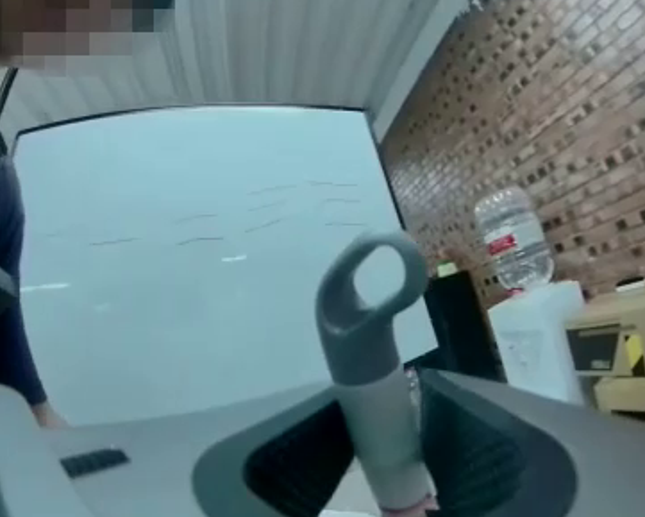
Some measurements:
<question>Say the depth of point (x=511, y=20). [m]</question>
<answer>0.797m</answer>
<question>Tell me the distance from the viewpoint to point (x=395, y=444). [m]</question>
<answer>0.086m</answer>
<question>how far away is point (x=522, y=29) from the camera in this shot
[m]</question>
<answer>0.766m</answer>
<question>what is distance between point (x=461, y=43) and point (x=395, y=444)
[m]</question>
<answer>1.862m</answer>
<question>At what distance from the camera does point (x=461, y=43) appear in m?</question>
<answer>1.154m</answer>
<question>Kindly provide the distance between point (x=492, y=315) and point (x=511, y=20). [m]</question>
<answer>1.434m</answer>
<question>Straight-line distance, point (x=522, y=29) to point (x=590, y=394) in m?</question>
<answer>1.633m</answer>
